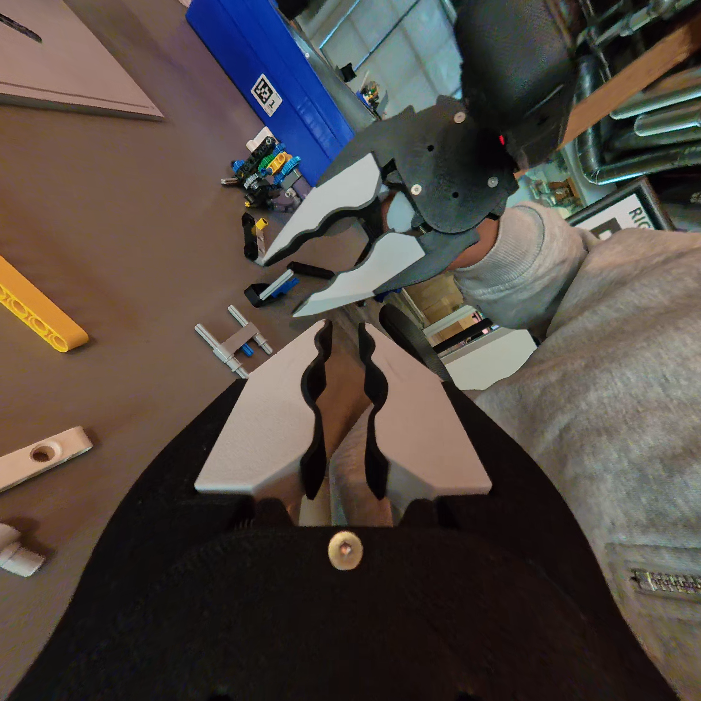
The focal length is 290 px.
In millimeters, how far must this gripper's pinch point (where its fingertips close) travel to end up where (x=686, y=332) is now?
222

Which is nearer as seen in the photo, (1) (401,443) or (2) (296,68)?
(1) (401,443)

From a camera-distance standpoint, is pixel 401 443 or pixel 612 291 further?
pixel 612 291

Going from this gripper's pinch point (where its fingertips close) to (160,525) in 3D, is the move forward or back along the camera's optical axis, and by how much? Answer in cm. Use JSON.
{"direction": "back", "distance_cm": 9.5}

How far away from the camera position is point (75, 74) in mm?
179

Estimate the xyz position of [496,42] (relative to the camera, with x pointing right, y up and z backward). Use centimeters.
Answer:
(4.5, 9.5, -9.1)

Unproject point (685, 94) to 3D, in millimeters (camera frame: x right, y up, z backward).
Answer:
(2115, 1613, -1855)

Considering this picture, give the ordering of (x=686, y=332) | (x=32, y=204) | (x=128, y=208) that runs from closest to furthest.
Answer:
(x=32, y=204)
(x=128, y=208)
(x=686, y=332)

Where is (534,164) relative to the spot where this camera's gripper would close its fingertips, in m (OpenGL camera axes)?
(0.105, 0.092, -0.015)

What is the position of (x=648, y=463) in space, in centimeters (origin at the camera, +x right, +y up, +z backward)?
(16.8, -6.3, -16.6)

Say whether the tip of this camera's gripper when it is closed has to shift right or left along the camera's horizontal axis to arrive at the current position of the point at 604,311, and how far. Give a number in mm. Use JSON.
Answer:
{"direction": "right", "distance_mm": 211}

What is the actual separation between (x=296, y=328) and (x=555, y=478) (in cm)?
21.5

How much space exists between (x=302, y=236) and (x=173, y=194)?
0.093m

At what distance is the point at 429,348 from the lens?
50.3 cm

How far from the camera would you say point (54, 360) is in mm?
105

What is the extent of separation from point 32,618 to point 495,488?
0.120 meters

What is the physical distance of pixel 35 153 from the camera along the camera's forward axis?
0.451ft

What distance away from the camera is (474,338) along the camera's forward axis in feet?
10.292

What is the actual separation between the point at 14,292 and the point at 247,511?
11.3 centimetres

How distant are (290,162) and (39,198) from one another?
0.191 meters

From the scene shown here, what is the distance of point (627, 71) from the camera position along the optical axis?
1.990m

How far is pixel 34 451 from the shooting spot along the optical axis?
0.086m

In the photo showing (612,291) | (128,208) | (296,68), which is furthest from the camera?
(296,68)

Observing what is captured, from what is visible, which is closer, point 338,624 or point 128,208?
point 338,624

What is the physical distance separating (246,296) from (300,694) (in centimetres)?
20.3

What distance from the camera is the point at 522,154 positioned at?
0.462 ft

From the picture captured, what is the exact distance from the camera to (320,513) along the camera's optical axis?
0.168 meters
